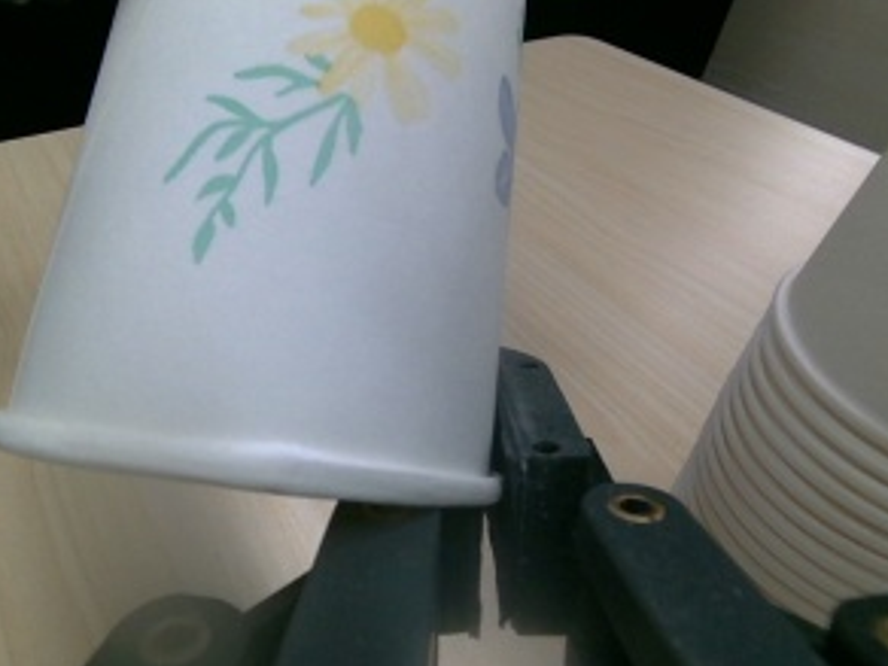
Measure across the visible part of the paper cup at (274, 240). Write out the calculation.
Physical span: about 5.1 cm
Endpoints: (59, 230), (503, 252)
Apparent span = sqrt((503 - 59)^2 + (252 - 230)^2) = 445 px
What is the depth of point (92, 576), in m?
0.194
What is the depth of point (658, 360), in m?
0.275
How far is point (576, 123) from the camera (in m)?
0.450
